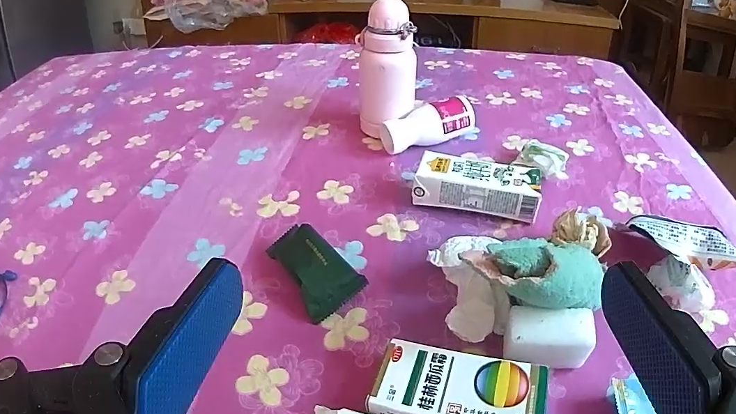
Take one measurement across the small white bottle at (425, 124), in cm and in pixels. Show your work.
Physical size ~ 11.5 cm
Edges: (380, 136), (474, 113)
Size in the image = sqrt((474 - 380)**2 + (136 - 113)**2) = 97 px
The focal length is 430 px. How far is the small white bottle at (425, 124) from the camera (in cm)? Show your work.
Distance = focal length * physical size / size in the image = 430 * 11.5 / 97 = 51.0 cm
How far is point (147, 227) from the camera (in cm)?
36.0
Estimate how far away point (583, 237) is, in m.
0.310
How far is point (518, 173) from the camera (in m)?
0.403
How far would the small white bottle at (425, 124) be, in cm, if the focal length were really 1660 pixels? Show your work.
Distance = focal length * physical size / size in the image = 1660 * 11.5 / 97 = 196.8 cm
